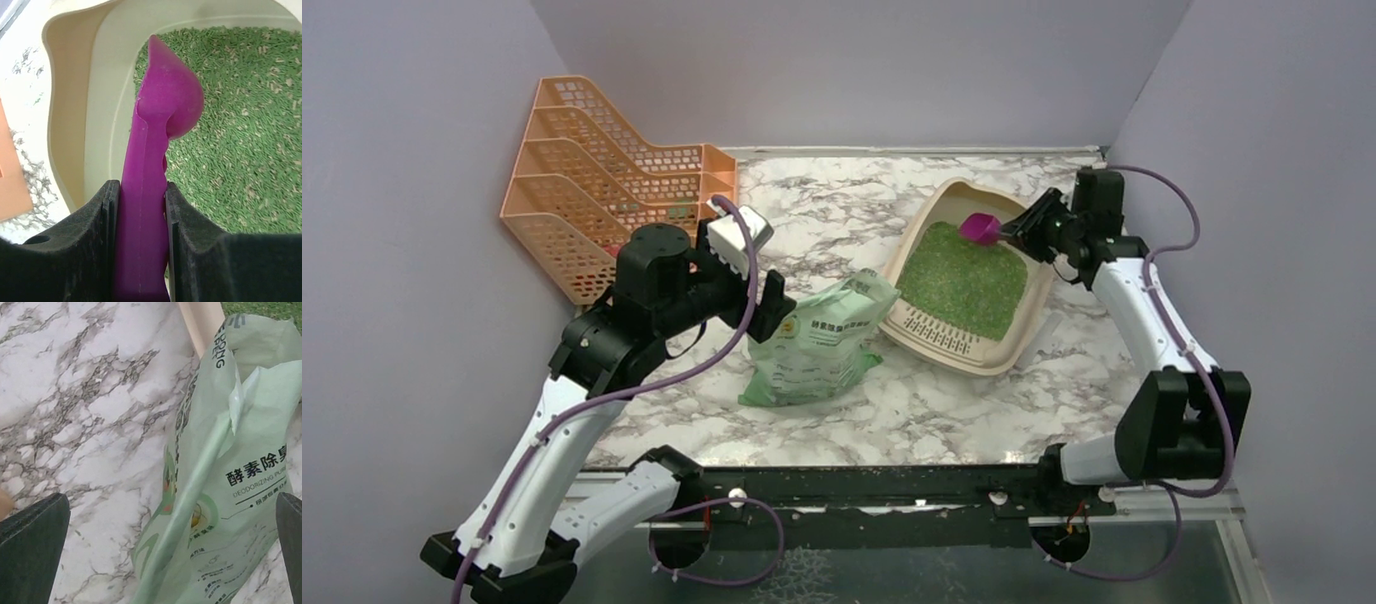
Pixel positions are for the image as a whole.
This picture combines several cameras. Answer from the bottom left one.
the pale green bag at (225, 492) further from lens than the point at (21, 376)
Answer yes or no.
No.
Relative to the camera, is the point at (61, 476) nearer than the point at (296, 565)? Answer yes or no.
No.
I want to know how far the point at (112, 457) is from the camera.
476 mm.
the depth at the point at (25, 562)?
113 mm.
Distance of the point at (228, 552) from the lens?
287 mm.
